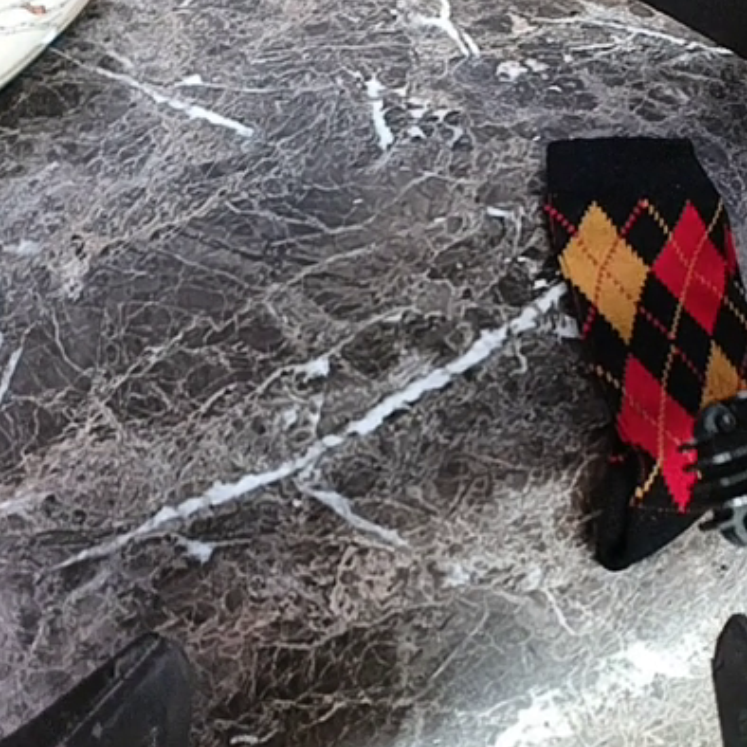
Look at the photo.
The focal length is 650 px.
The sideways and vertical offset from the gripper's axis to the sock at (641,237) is 7.9 centimetres to the right and 1.6 centimetres up.
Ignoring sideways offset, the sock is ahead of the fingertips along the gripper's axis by 18.7 centimetres.
